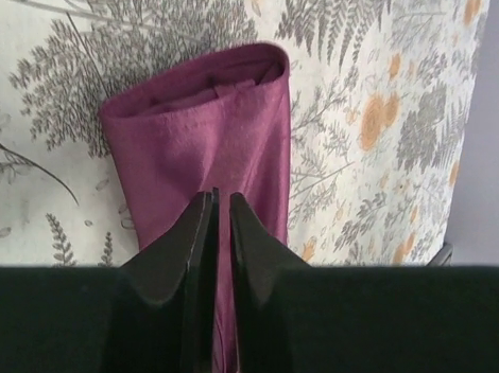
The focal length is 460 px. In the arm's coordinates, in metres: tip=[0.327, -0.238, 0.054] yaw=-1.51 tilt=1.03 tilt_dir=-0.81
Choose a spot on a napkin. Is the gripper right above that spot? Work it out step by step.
Napkin: pixel (200, 129)
Spot straight below the gripper: (184, 185)
Error right in the image ≈ 0.004 m
Error up in the image ≈ 0.020 m
Image right, in the arm's axes = (cos(yaw), sin(yaw)) = (cos(-1.51), sin(-1.51)) = (0.061, -0.998)
Image up, in the arm's axes = (-sin(yaw), cos(yaw)) = (0.998, 0.061)
Move = error right × image right + error up × image up = 0.004 × (0.061, -0.998) + 0.020 × (0.998, 0.061) = (0.020, -0.003) m
Goal = tip + move = (0.327, -0.238) + (0.020, -0.003) = (0.347, -0.241) m
Distance to move = √(0.020² + (-0.003)²) = 0.02022 m
Lined up (within 0.02 m)? 0.02022 ≥ 0.02, so no
